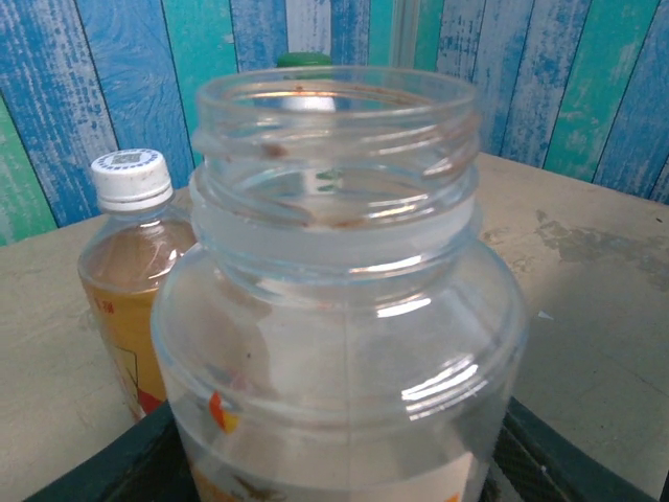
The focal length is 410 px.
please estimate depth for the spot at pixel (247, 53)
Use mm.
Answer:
591 millimeters.
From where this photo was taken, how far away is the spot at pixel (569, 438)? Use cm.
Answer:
27 centimeters.
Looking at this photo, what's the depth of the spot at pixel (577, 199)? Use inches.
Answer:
22 inches.
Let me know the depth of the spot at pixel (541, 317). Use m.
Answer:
0.36 meters.
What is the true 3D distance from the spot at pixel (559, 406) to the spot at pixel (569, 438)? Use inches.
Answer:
1 inch.
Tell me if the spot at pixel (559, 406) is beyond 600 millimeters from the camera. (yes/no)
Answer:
No.
